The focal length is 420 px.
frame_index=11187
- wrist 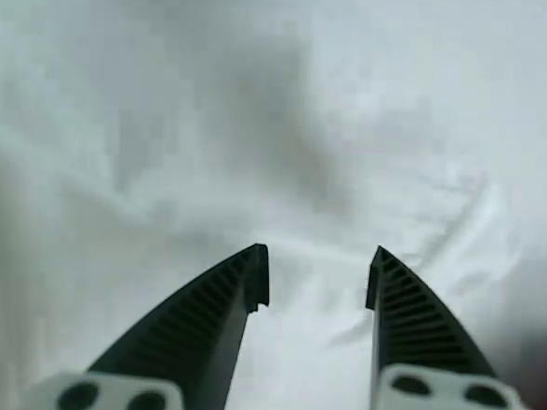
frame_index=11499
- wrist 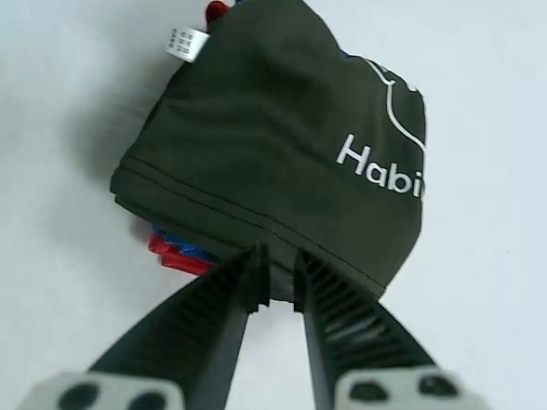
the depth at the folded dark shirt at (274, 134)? Approximately 8.4 in.
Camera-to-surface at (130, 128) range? About 9.7 in.
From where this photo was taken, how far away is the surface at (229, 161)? Roughly 8.0 in from the viewpoint.
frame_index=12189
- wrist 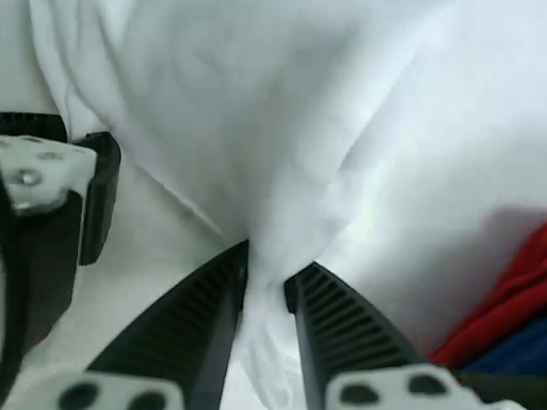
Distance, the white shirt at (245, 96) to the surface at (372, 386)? Around 4.6 in.
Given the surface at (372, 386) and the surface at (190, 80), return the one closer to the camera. I'd say the surface at (372, 386).
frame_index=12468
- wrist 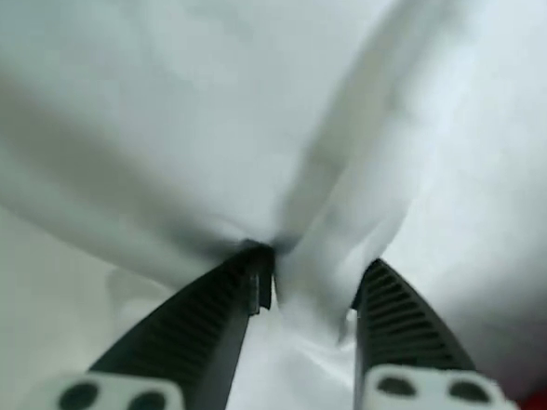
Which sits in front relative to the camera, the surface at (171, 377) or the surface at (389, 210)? The surface at (171, 377), it seems.
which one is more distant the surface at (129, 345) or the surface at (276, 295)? The surface at (276, 295) lies farther out.
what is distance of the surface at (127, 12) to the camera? Maybe 3.3 in.
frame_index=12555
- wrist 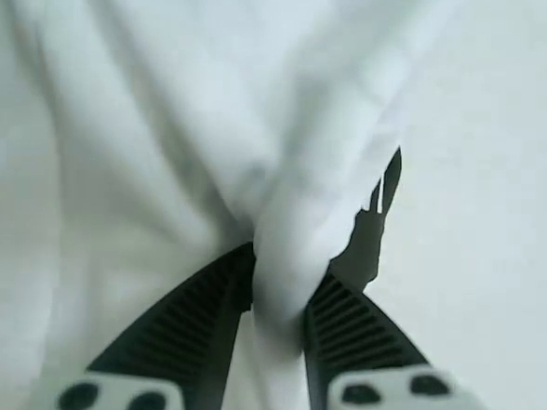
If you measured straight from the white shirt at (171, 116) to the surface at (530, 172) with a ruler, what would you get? Roughly 7.7 in in a straight line.
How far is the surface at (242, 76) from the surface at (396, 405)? Somewhere around 4.9 in.
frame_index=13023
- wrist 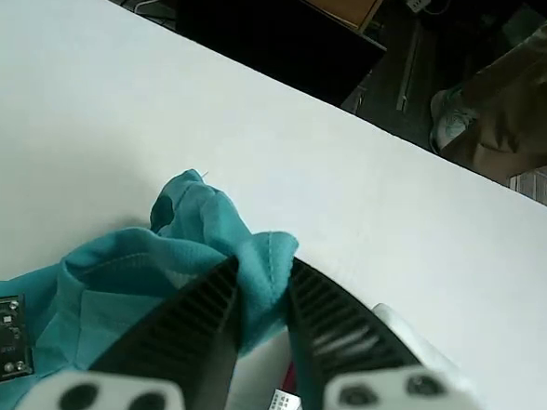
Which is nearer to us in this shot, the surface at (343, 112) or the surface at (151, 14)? The surface at (343, 112) is nearer.
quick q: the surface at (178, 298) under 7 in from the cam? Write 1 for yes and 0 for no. 1
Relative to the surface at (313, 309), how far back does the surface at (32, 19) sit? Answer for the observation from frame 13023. I'd say 11.4 in.
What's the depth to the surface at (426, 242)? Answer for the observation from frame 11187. Depth: 6.9 in.
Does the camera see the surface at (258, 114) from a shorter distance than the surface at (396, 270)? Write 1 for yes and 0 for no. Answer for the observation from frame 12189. 1
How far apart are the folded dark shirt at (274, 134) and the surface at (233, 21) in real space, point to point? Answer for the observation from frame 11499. The distance is about 2.2 in.
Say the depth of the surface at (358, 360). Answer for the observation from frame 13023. I'd say 3.5 in.
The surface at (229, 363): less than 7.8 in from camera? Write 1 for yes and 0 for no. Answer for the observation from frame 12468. 1
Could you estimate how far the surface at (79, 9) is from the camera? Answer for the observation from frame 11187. Roughly 5.8 in from the viewpoint.
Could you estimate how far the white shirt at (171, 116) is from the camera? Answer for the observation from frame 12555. Its depth is about 6.1 in.
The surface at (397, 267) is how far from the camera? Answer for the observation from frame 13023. 15.4 in or so.
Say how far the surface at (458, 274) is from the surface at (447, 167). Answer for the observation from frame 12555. About 2.5 in, straight-line.
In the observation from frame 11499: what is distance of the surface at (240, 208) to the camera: 7.9 in, roughly.
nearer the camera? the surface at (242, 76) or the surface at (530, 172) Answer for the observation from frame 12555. The surface at (242, 76) is nearer the lens.
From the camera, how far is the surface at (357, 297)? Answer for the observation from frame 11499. It's roughly 4.2 in from the lens.
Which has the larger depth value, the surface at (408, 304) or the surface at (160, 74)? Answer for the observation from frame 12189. That's the surface at (408, 304).
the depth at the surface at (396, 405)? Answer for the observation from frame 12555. That's 2.7 in.
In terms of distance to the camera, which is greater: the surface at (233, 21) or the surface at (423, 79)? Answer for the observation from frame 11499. The surface at (423, 79) sits farther back.
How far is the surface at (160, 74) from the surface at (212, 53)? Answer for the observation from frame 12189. approx 0.9 in
